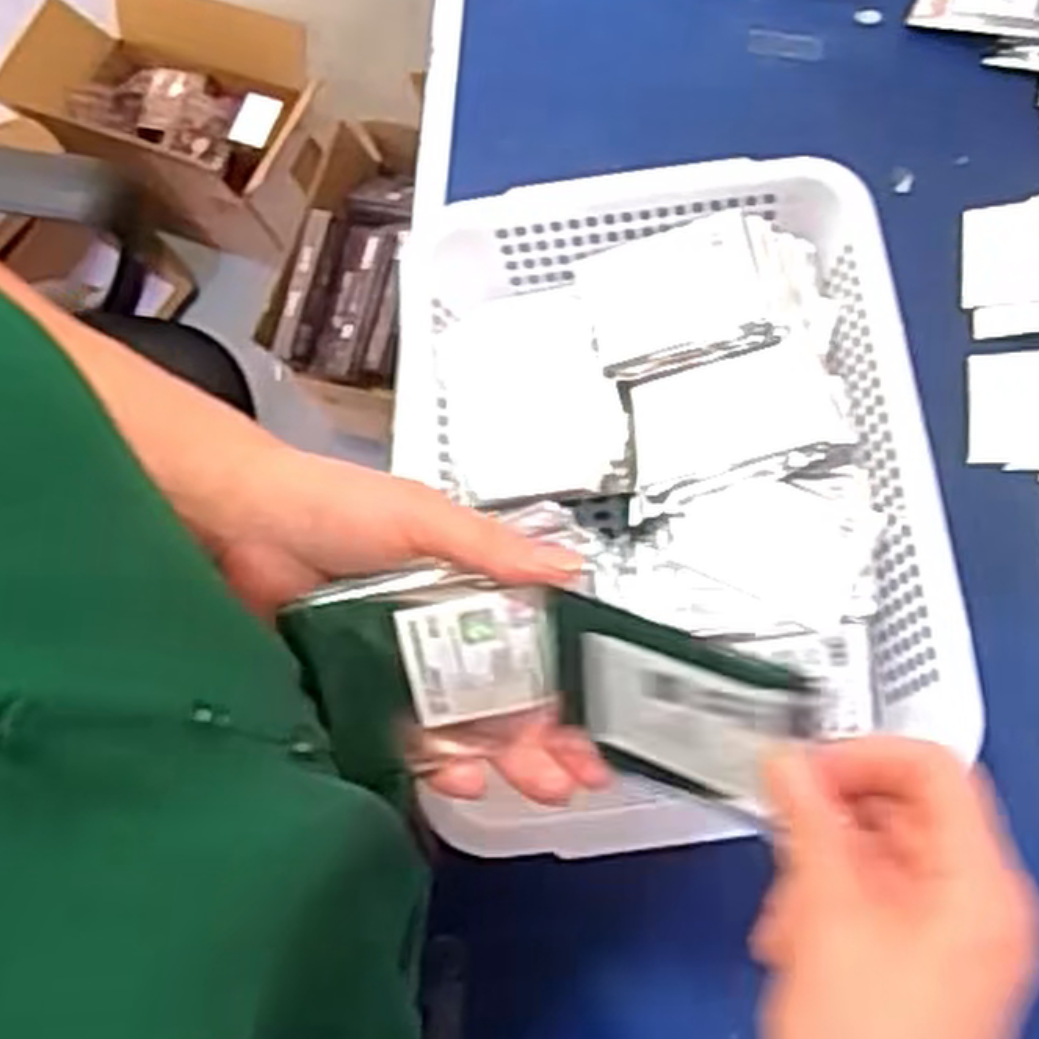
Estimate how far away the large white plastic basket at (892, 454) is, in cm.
66.1
